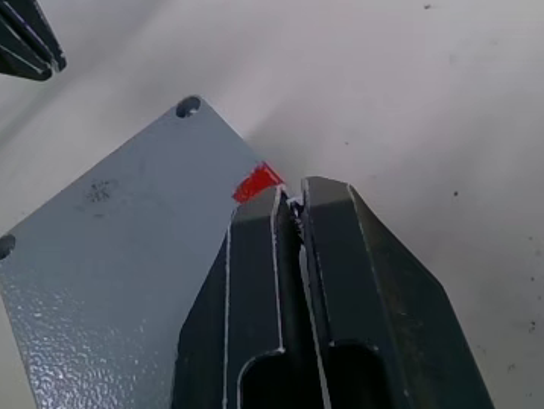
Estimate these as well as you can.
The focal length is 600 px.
How much distance separates the camera from point [374, 123]?
195 mm
If I'm looking through this camera, how far away is point [414, 209]?
174 mm
How far are point [414, 209] and point [146, 53] from each other?
135 mm
how far away is point [300, 79] from the camera in this shot
215 mm
For my depth test, please say which of point [465, 96] and point [251, 57] is the farther object.
point [251, 57]
what depth is point [146, 53] at
246 mm
Between point [374, 123] and point [300, 79], how far is it?
36 mm
